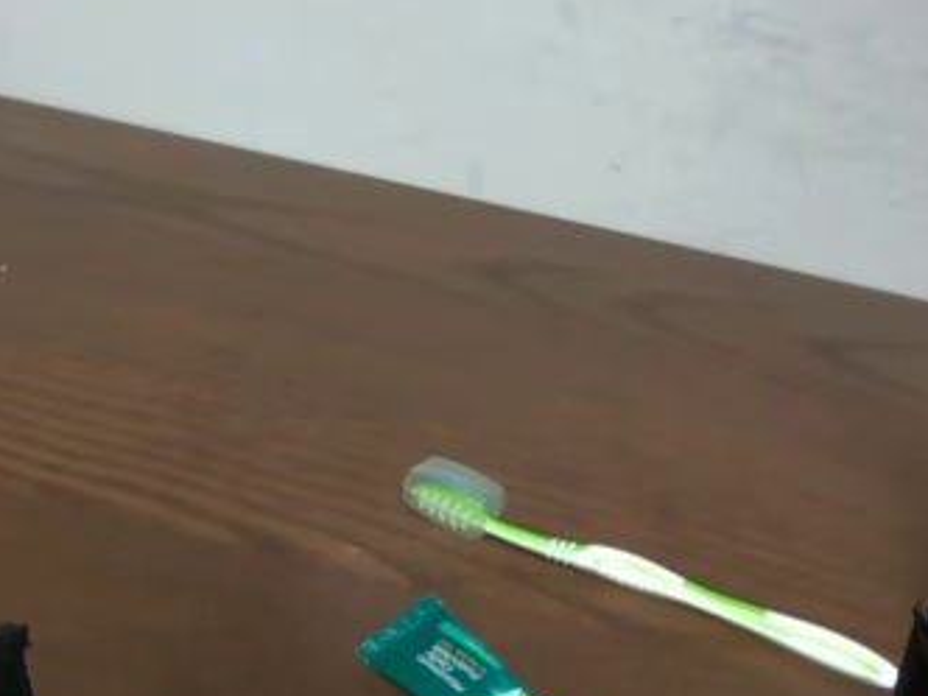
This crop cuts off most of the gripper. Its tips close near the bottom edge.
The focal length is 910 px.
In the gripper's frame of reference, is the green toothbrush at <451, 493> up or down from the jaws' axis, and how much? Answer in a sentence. You'd move 13.7cm down.
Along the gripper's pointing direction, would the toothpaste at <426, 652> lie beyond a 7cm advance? Yes
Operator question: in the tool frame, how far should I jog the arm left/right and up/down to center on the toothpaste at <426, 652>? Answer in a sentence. It's 0.6cm left and 14.5cm down in the gripper's frame.
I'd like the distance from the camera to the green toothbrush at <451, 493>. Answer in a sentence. It's roughly 35.5cm from the lens.
